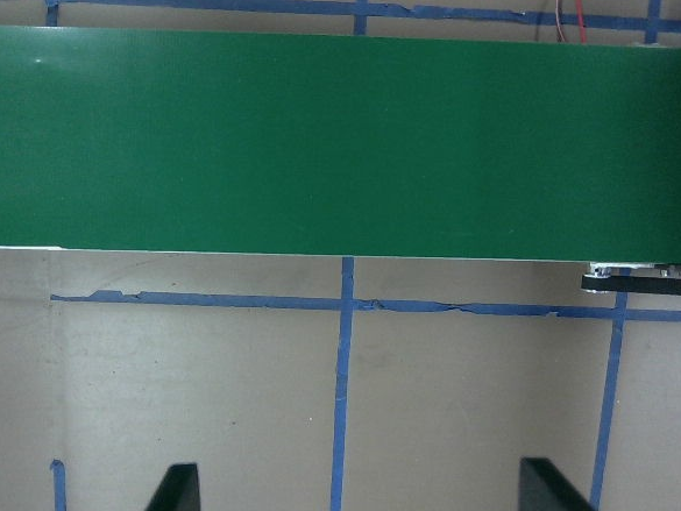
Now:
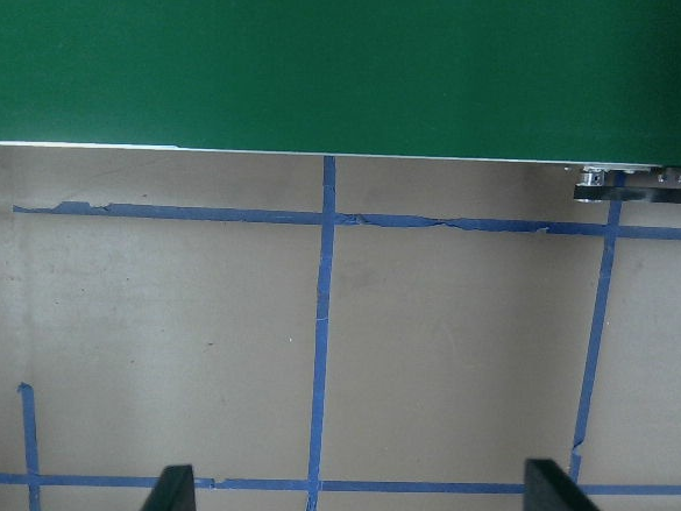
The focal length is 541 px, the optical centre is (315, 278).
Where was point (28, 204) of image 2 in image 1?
[65, 292]
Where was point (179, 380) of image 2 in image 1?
[204, 457]
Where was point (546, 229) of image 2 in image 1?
[556, 313]
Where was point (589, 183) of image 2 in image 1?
[596, 275]
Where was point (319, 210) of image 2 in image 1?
[338, 296]
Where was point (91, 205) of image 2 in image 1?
[123, 293]
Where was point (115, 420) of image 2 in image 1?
[142, 496]
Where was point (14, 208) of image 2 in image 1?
[51, 297]
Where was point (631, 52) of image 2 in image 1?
[631, 160]
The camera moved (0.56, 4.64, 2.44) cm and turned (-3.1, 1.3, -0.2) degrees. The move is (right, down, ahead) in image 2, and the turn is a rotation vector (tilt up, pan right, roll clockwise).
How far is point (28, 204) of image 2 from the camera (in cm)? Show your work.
Same point in image 1: (65, 292)
Lens distortion: small
Corrected for the turn = (65, 292) rotated by (3.1, -1.3, 0.2) degrees = (50, 262)
Disparity in y = 262 − 204 = 58 px
Pixels from centre = 262 − 278 = -16 px
Depth = (focal length × move down − pixels from centre × move ahead) / disparity = (541 × 4.64 − (-16) × 2.44) / 58 = (2510.24 − (-39.04)) / 58 = 2549.28 / 58 = 44.0 cm
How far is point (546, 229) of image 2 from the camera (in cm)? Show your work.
Same point in image 1: (556, 313)
Lens distortion: small
Corrected for the turn = (556, 313) rotated by (3.1, -1.3, 0.2) degrees = (541, 284)
Disparity in y = 284 − 229 = 55 px
Pixels from centre = 284 − 278 = 6 px
Depth = (focal length × move down − pixels from centre × move ahead) / disparity = (541 × 4.64 − 6 × 2.44) / 55 = (2510.24 − 14.64) / 55 = 2495.6 / 55 = 45.4 cm
